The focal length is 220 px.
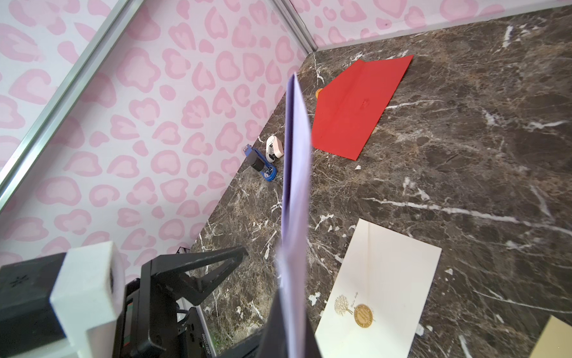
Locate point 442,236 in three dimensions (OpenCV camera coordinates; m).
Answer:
(0.192, 0.065, 0.266)

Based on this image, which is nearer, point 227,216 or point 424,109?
point 424,109

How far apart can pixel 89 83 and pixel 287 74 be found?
0.50m

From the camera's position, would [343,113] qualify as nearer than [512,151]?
No

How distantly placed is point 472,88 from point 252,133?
545 millimetres

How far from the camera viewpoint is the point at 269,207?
1.617 feet

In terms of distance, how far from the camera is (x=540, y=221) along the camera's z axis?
219 mm

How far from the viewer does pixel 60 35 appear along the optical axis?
1.367ft

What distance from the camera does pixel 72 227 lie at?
0.52 metres

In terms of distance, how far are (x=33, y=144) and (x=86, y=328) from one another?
53.1 centimetres

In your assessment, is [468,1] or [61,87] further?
[61,87]

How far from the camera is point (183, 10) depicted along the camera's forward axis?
1.675 feet

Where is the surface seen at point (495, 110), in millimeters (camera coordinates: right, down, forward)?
(278, -85, 286)

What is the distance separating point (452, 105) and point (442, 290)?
245mm

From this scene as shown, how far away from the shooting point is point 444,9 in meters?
0.40

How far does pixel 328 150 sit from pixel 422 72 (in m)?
0.21

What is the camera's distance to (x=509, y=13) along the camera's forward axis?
32.9 cm

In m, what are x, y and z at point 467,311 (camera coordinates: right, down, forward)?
(0.190, 0.129, 0.226)

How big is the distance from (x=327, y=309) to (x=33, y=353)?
301 millimetres

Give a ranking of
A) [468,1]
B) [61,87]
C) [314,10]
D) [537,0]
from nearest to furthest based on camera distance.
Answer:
[537,0] < [468,1] < [61,87] < [314,10]

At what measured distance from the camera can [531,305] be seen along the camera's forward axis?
201 mm

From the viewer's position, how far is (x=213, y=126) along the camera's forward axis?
0.63 metres

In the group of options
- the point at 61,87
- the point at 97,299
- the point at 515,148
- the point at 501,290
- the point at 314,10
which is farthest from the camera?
the point at 314,10
